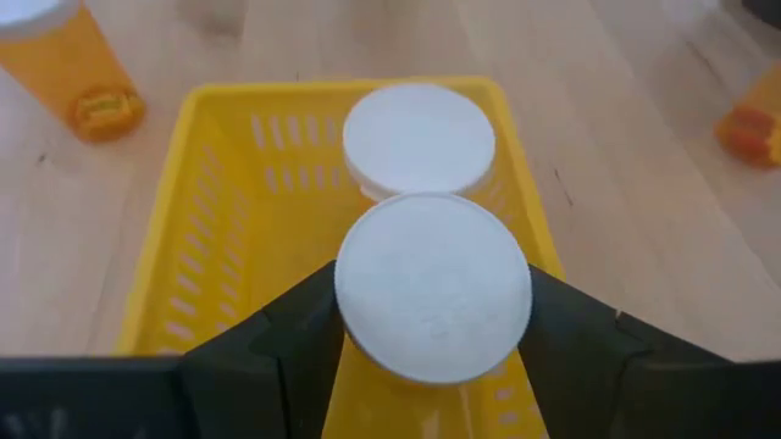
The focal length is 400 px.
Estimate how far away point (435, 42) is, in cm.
24.7
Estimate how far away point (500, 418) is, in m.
0.128
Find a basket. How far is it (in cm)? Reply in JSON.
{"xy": [261, 203], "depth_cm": 17.5}
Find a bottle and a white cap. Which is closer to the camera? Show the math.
Bottle: at (57, 59), depth ~ 16.0 cm
White cap: at (432, 281), depth ~ 9.3 cm
Depths: 9.3 < 16.0
Closer to the camera: white cap
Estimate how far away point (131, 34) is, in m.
0.243
